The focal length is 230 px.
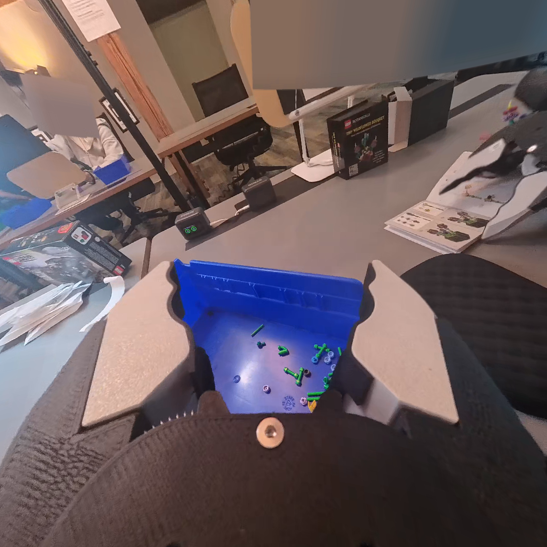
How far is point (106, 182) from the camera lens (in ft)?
5.378

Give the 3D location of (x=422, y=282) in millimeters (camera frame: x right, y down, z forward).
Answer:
(186, 11, 289)

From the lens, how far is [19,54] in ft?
13.393

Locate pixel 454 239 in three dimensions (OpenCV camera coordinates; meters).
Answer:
(0.264, -0.050, 0.339)

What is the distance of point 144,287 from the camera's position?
10.0 centimetres

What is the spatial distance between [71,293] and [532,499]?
29.40 inches

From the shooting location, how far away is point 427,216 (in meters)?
0.391

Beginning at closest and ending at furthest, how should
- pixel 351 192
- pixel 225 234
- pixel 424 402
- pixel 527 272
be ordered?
pixel 424 402 → pixel 527 272 → pixel 351 192 → pixel 225 234

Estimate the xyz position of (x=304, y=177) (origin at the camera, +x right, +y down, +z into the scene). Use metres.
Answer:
(0.086, -0.271, 0.654)

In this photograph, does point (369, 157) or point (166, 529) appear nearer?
point (166, 529)

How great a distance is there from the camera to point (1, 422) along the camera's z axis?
0.364 m

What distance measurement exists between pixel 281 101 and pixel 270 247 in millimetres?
351

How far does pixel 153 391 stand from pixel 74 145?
8.955ft

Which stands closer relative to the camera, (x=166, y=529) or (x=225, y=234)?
(x=166, y=529)

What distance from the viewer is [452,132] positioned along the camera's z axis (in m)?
0.568

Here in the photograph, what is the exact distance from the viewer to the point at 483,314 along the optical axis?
9.48 inches

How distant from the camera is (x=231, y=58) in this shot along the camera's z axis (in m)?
4.690

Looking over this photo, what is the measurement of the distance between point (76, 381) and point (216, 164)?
4.187 metres

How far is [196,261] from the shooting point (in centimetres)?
33.6

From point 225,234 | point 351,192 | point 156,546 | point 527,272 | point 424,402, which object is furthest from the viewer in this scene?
point 225,234

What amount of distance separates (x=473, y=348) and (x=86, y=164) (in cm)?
264.0

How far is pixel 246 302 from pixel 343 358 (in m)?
0.270

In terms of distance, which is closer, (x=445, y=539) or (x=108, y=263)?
(x=445, y=539)
